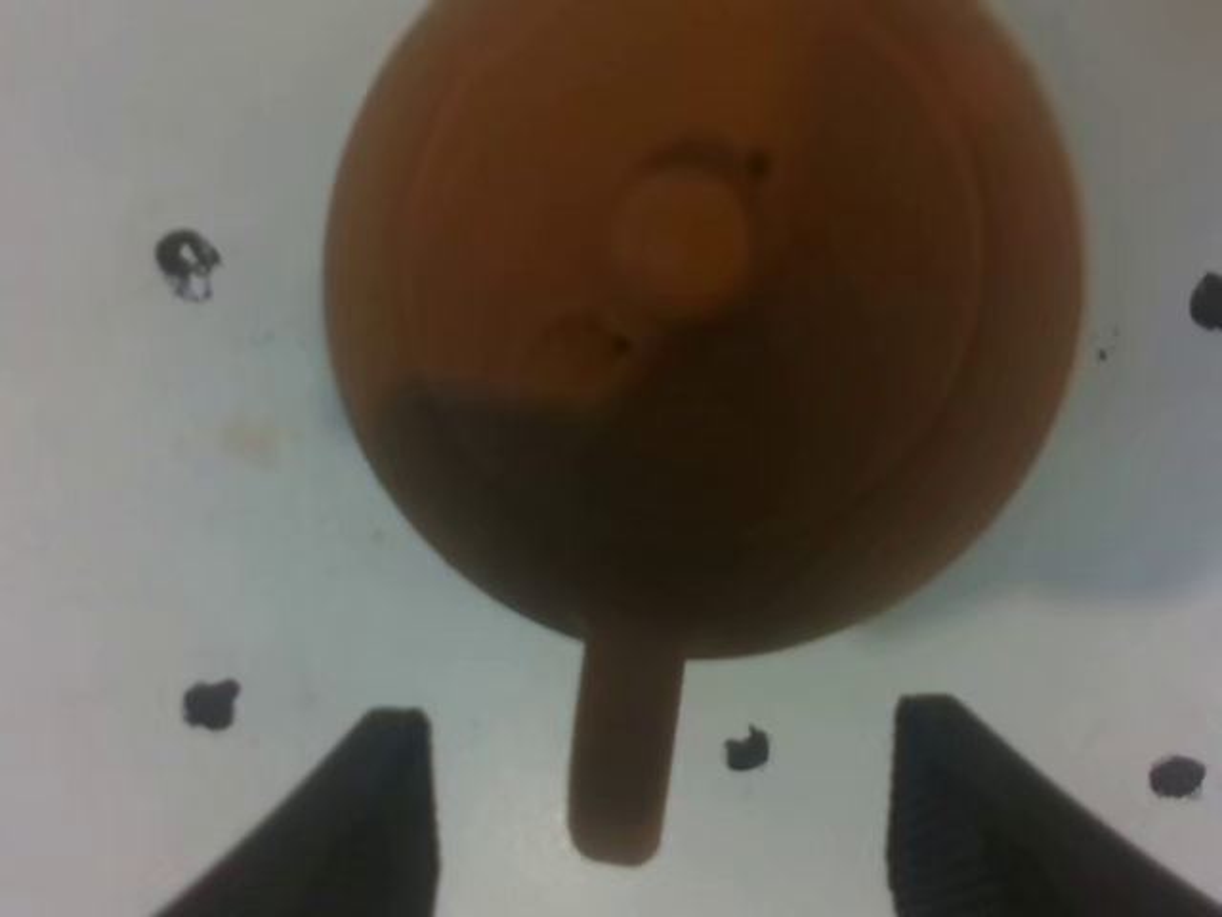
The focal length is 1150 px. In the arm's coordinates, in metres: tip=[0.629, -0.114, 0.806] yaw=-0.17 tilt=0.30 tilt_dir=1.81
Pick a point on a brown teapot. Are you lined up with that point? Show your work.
Brown teapot: at (699, 306)
Going straight down, the gripper lands at: (656, 738)
Error right in the picture ≈ 0.005 m
Error up in the picture ≈ 0.047 m
Picture right, in the arm's axes = (cos(yaw), sin(yaw)) = (cos(-0.17), sin(-0.17)) = (0.986, -0.169)
Picture up, in the arm's axes = (-sin(yaw), cos(yaw)) = (0.169, 0.986)
Move = error right * picture right + error up * picture up = 0.005 * (0.986, -0.169) + 0.047 * (0.169, 0.986) = (0.013, 0.045) m
New position = tip + move = (0.629, -0.114) + (0.013, 0.045) = (0.642, -0.069) m
Distance to move = sqrt(0.013^2 + 0.045^2) = 0.047 m
Lined up (within 0.02 m)? 0.047 >= 0.02, so no
